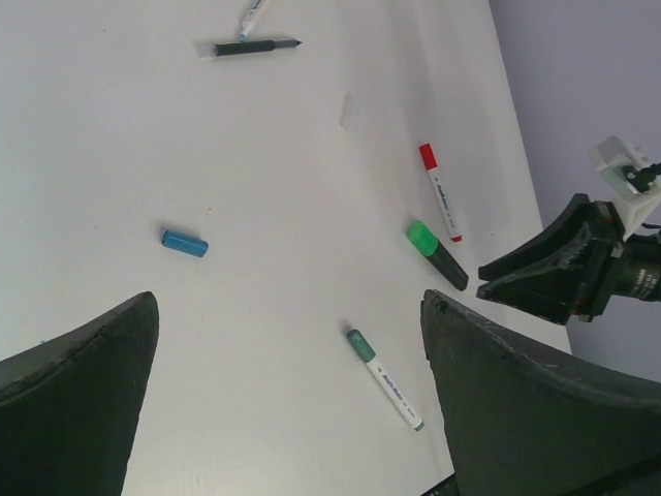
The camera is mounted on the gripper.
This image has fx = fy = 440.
Need depth of the point at (531, 48) from the camera. In inches, please. Reply in plain English.
=> 30.9 inches, roughly.
Need depth of the point at (410, 91) from the camera. In inches, please. Reply in plain English.
=> 21.7 inches, roughly.
Need depth of the point at (426, 406) from the camera. In inches, please. Reply in plain English.
=> 17.8 inches, roughly.
